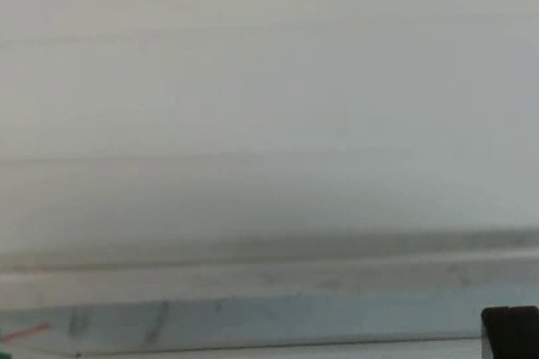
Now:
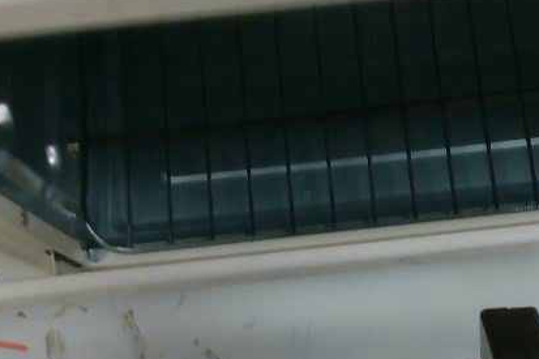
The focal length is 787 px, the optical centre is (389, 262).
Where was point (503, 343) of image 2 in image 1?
on the gripper
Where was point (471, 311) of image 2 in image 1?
out of view
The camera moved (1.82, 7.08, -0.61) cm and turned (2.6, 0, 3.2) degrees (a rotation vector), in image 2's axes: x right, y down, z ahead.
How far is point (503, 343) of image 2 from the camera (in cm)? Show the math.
Same point in image 1: it moves with the camera, so can't triangulate
Depth by eye ≈ 17.0 cm
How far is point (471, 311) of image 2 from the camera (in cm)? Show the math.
Same point in image 1: out of view, so can't triangulate
Depth by eye ≈ 46.3 cm
